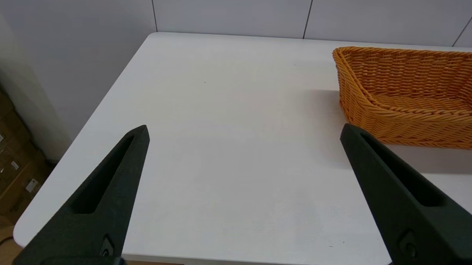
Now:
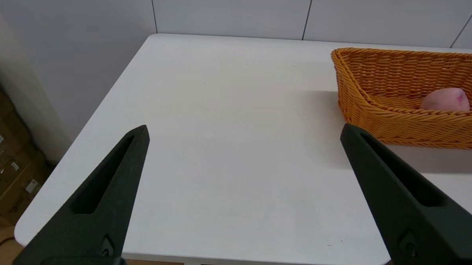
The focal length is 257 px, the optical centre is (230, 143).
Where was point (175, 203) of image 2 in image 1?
[175, 203]
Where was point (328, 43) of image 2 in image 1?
[329, 42]
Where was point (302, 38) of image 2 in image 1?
[303, 37]
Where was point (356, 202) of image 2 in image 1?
[358, 202]
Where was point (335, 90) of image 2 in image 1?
[336, 89]
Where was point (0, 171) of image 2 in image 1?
[0, 170]
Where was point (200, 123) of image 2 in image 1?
[201, 123]
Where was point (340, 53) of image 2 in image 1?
[341, 52]
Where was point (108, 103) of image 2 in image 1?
[108, 103]
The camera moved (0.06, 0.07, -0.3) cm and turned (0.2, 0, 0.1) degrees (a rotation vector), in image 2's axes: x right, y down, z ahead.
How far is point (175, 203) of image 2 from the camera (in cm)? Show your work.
In image 1: (175, 203)
Lens distortion: small
With the camera's turn undone = (175, 203) rotated by (-0.2, 0, -0.1) degrees = (175, 204)
Disparity in y = 204 − 203 = 1 px, too small to triangulate
Depth by eye ≈ 31.4 cm
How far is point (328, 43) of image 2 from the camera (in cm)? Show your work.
In image 1: (329, 42)
Lens distortion: small
With the camera's turn undone = (329, 42) rotated by (-0.2, 0, -0.1) degrees = (329, 43)
Disparity in x = 329 − 328 = 1 px, too small to triangulate
Depth by eye ≈ 68.8 cm
